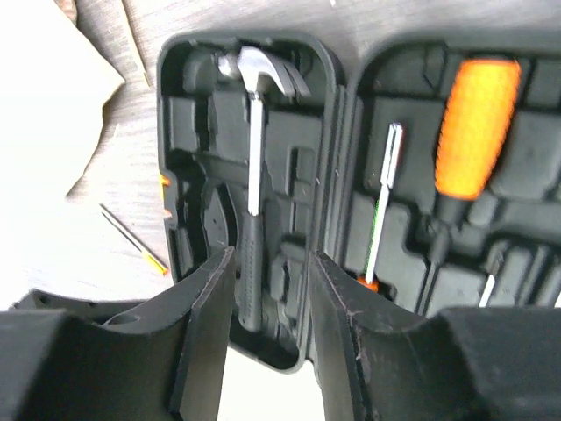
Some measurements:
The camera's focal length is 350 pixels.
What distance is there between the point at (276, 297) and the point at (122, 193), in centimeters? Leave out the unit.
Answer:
22.7
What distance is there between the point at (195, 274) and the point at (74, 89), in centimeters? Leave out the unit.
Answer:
31.1
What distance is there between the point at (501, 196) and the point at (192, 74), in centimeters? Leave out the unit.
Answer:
22.3
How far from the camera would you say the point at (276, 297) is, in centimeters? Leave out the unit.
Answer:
26.6
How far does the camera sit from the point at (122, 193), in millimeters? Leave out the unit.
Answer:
384
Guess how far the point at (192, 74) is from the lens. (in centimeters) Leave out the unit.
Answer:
26.4
